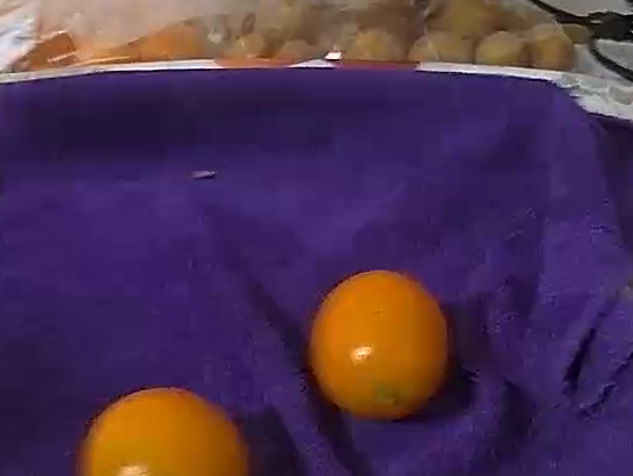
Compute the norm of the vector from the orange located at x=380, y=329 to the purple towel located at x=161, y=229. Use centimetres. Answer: 10.0cm.
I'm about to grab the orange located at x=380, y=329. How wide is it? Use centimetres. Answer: 3.1cm.
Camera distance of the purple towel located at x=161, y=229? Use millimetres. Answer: 224mm.
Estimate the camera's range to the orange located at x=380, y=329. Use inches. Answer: 6.0in.
